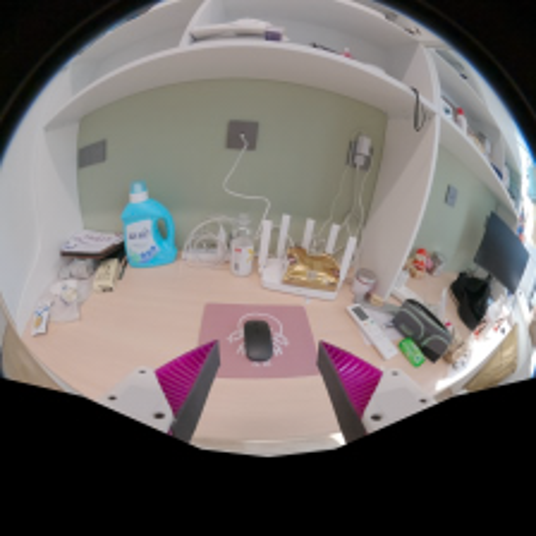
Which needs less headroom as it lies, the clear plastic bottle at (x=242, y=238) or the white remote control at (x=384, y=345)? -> white remote control
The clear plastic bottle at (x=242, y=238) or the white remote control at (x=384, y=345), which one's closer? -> white remote control
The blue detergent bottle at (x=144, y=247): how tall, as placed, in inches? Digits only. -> 10
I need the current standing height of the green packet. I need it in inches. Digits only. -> 1
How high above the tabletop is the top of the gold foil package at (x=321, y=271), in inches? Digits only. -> 4
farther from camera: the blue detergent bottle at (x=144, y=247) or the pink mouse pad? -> blue detergent bottle
